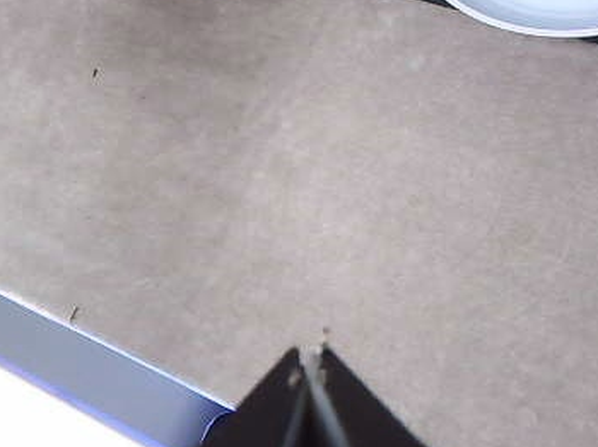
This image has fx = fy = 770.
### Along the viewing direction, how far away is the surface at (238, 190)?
Somewhere near 44.4 centimetres.

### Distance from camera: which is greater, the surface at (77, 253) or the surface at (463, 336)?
It would be the surface at (77, 253).

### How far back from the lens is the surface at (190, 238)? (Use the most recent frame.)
It's 44.9 centimetres away.

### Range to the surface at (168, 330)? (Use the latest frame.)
The camera is 44.0 centimetres from the surface at (168, 330).

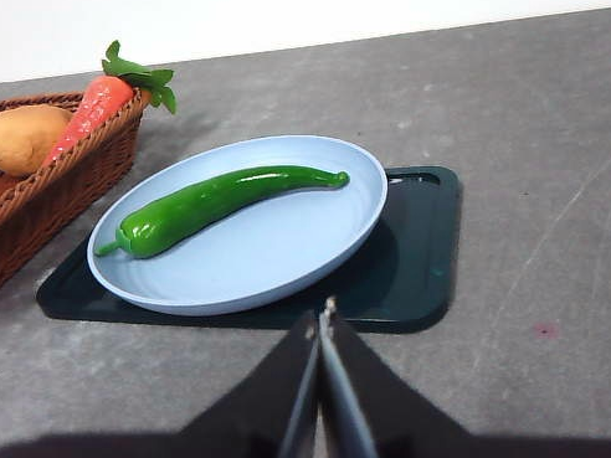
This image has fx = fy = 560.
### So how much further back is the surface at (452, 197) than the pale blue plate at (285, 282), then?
The surface at (452, 197) sits 7.4 centimetres further back.

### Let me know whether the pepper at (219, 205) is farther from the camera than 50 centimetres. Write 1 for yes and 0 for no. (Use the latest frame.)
0

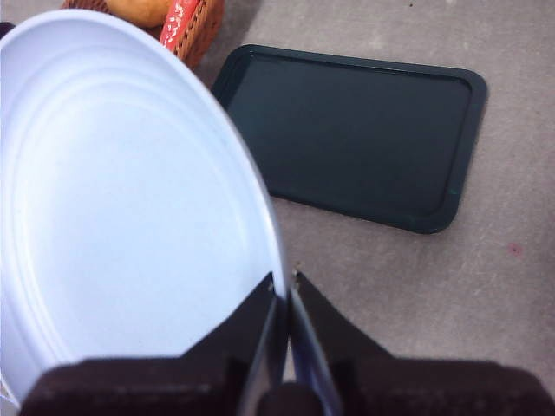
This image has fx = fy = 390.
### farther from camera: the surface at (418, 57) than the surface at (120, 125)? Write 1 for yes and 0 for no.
1

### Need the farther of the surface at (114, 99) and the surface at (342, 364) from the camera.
Farther: the surface at (114, 99)

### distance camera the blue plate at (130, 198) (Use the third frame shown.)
I'd estimate 16.7 centimetres.

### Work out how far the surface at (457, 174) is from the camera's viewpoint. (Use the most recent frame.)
Close to 33.0 centimetres.

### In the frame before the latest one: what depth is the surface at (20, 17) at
I'd say 80.2 centimetres.

